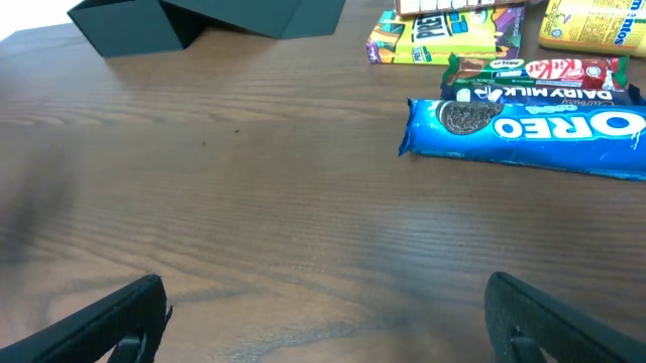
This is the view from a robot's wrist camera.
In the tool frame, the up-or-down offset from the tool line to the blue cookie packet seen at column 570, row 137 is 0.008 metres up.
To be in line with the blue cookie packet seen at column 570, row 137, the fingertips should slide 0.165 metres to the right.
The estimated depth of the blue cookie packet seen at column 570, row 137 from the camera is 0.214 metres.
